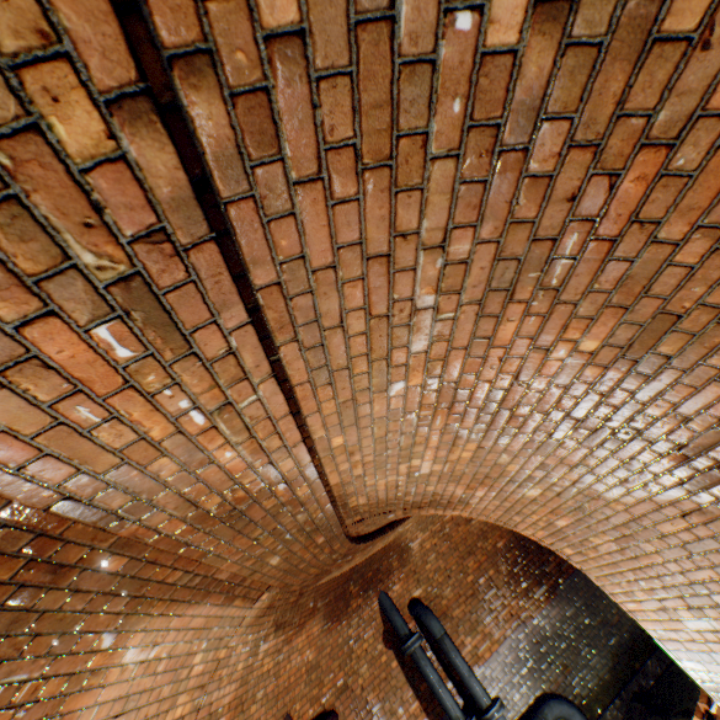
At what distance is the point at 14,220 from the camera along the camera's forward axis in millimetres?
669

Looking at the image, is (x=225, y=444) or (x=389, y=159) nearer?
(x=389, y=159)

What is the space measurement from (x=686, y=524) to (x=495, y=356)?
1.92 metres

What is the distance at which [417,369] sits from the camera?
196cm

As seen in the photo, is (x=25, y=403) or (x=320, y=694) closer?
(x=25, y=403)

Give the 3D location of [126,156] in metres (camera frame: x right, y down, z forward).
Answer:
(-0.42, -0.37, 0.70)

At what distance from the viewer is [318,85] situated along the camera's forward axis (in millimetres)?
840

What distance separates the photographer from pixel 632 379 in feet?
6.09

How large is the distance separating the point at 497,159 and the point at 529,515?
3661 millimetres

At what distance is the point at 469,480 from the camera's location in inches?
139

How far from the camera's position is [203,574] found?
2681 millimetres

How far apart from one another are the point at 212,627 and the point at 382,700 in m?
5.03

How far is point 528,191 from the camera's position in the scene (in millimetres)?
1152

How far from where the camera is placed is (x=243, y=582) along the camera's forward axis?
341 cm

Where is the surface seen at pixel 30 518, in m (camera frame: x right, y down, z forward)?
(-1.11, 0.53, 1.33)

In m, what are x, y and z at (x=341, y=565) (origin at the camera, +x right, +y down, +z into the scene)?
(-0.25, 2.76, 5.39)

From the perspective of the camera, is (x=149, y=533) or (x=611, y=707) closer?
(x=149, y=533)

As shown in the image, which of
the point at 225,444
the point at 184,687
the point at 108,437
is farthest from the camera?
the point at 184,687

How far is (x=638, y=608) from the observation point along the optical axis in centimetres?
370

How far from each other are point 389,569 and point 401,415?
6.02 meters

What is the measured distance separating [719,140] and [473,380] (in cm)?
132

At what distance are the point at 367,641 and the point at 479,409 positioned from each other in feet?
21.2

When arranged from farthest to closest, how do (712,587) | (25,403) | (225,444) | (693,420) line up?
1. (712,587)
2. (693,420)
3. (225,444)
4. (25,403)
